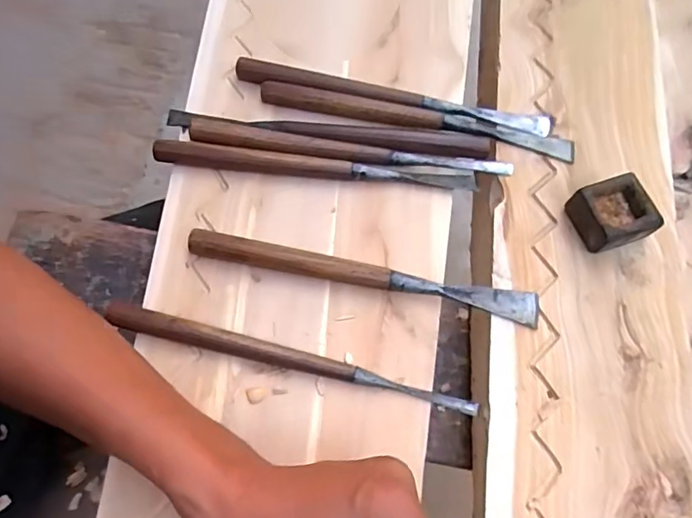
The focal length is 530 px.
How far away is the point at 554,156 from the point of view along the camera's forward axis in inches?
16.93

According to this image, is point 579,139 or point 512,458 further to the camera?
point 579,139

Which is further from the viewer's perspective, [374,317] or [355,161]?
[355,161]

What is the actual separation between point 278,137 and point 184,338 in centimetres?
17.1

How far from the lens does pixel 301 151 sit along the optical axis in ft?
1.358

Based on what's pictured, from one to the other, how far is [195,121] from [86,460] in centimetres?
29.9

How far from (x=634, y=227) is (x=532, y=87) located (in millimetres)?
154

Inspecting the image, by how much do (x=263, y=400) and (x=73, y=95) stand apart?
107.0 centimetres

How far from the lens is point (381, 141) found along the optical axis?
42.2 cm

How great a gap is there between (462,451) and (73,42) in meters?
1.259

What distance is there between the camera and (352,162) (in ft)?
1.347

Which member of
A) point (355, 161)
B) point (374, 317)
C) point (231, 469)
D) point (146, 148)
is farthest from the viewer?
point (146, 148)

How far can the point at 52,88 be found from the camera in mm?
1164

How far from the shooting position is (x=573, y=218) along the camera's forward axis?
401 millimetres

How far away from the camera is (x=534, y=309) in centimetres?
37.8

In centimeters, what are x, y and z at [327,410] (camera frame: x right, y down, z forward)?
(-1.2, 10.1, 35.0)

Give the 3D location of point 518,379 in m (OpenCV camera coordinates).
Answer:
(0.116, 0.081, 0.359)

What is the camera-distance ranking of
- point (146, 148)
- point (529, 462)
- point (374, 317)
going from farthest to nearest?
1. point (146, 148)
2. point (374, 317)
3. point (529, 462)

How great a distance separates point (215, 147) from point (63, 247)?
16.9 cm

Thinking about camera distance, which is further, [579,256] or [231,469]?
[579,256]

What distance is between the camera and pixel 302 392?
35.3cm

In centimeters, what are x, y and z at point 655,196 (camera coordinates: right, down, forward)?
(24.1, -4.9, 41.8)

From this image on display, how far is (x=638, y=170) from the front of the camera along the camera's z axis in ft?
1.400
